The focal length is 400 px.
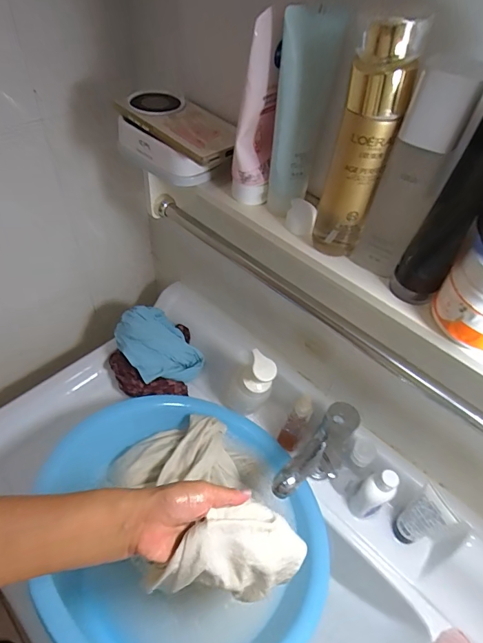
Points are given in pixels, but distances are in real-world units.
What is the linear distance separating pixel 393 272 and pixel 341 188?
0.290 feet

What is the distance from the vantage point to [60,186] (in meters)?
0.629

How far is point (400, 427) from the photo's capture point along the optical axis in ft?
1.900

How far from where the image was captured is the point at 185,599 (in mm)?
514

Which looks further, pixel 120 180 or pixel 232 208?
pixel 120 180

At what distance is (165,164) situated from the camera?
43.1 cm

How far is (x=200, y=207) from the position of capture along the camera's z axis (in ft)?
1.897

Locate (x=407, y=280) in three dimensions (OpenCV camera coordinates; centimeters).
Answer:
(14.0, -3.5, 33.8)

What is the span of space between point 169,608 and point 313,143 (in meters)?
0.569

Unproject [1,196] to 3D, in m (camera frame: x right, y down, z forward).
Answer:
(-0.379, -0.198, 0.617)

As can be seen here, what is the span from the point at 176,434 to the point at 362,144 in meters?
0.508

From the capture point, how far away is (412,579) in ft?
1.800

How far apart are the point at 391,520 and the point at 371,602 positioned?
13.3cm

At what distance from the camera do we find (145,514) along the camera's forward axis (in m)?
0.359

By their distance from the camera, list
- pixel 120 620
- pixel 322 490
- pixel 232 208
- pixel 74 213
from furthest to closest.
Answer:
pixel 74 213 > pixel 322 490 > pixel 120 620 > pixel 232 208

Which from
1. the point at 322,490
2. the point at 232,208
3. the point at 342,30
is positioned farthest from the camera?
the point at 322,490

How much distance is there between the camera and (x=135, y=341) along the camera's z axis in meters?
0.661

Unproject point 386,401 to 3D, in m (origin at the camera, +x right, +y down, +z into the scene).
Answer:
(0.208, 0.115, 0.577)

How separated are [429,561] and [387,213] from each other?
50.1 cm

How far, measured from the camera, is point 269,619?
19.66 inches

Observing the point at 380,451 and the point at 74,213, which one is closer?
the point at 380,451

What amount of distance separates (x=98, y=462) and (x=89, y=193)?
1.407 ft

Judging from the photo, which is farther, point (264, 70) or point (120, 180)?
point (120, 180)
